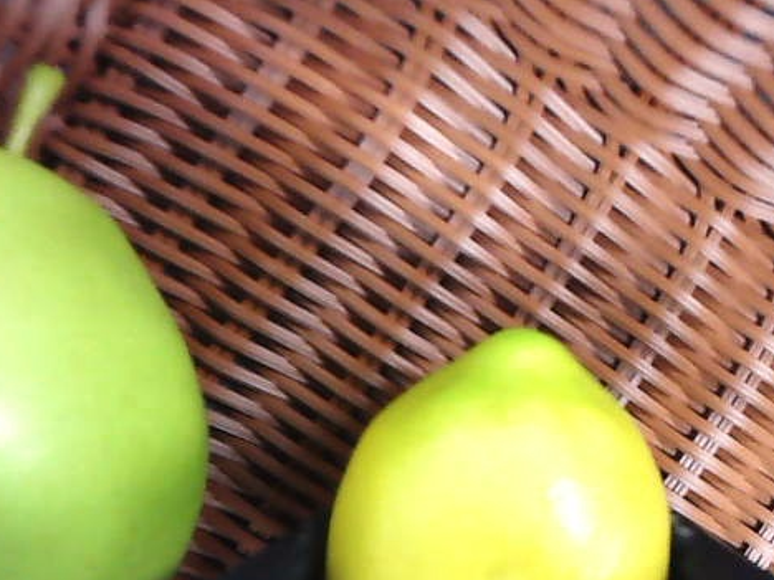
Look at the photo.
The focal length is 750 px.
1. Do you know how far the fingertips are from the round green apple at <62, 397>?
approx 0.071 m
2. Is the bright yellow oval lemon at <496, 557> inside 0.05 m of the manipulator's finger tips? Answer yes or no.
yes
